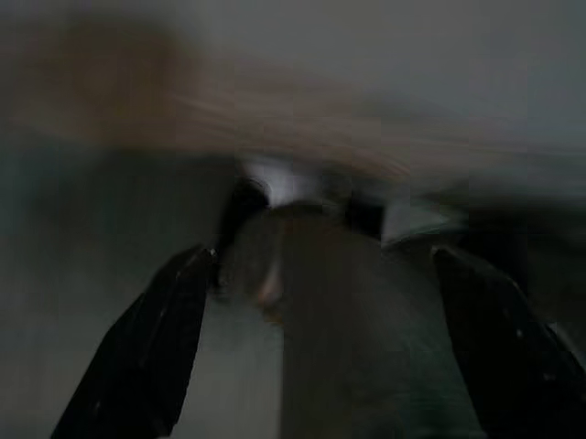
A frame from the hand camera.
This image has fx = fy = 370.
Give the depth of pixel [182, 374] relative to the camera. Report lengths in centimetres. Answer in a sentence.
The estimated depth of pixel [182, 374] from the camera is 8.6 cm.
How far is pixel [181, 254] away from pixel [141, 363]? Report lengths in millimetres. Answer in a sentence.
The 3D distance between pixel [181, 254] and pixel [141, 363] comes to 34 mm.
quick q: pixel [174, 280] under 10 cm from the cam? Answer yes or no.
yes
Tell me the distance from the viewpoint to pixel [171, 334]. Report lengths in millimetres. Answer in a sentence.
From the lens, pixel [171, 334] is about 80 mm away.
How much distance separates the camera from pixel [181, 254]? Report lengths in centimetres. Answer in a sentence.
Measured from the camera, pixel [181, 254] is 9.7 cm away.
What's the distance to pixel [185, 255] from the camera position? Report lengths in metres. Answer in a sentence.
In camera coordinates, pixel [185, 255] has a depth of 0.096 m.
